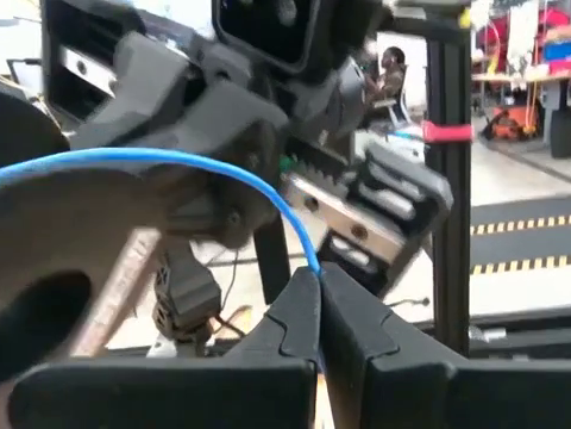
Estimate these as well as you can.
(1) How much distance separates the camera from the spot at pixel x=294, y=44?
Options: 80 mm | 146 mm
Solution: 146 mm
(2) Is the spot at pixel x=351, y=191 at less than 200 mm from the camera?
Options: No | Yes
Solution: Yes
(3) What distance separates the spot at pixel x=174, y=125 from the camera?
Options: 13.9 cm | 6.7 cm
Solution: 13.9 cm
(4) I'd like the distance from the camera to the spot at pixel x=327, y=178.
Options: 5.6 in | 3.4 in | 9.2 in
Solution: 5.6 in
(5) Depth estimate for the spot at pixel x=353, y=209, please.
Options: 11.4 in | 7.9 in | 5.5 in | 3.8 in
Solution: 5.5 in
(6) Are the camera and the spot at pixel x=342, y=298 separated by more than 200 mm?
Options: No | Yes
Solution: No
